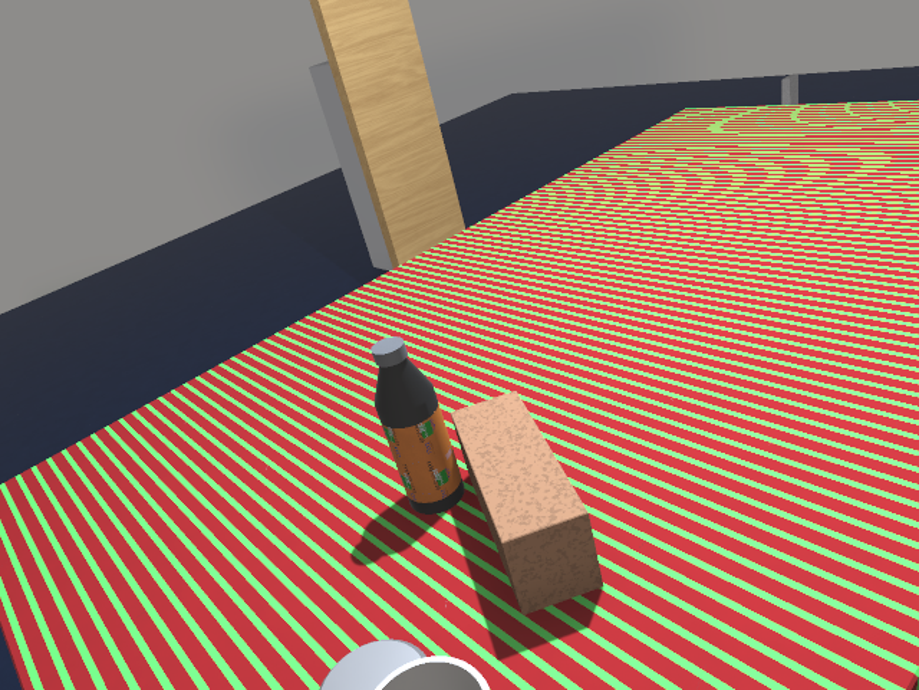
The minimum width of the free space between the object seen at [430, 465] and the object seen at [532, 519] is 8 mm.
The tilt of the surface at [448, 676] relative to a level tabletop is 90°.
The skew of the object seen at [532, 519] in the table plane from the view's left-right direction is 77°.
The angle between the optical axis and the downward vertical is 62°.
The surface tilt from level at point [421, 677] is 90°.
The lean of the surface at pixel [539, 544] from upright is 0°.
